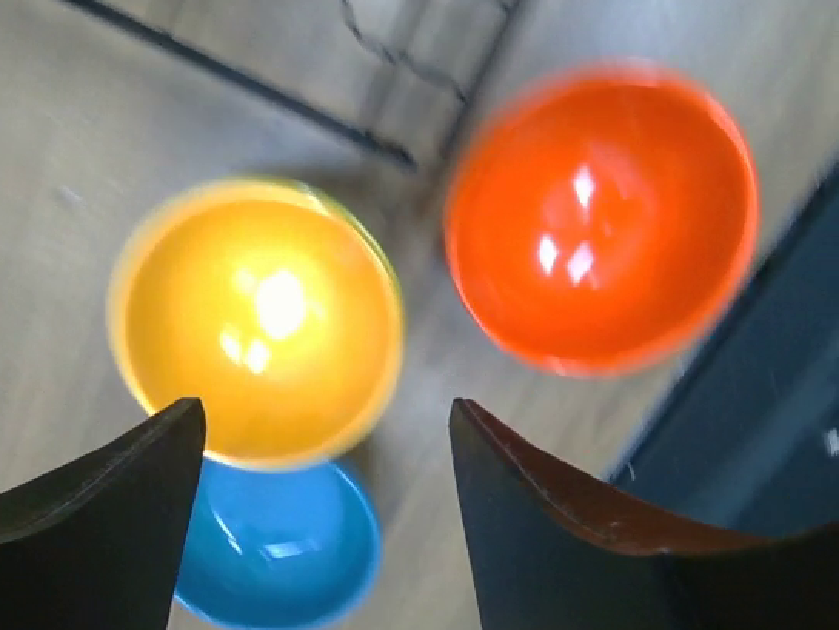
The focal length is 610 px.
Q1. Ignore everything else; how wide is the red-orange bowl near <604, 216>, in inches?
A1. 4.5

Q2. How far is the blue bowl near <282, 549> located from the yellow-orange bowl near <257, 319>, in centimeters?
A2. 14.2

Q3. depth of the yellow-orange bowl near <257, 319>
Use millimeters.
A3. 271

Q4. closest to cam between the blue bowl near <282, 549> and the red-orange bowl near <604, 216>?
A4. red-orange bowl

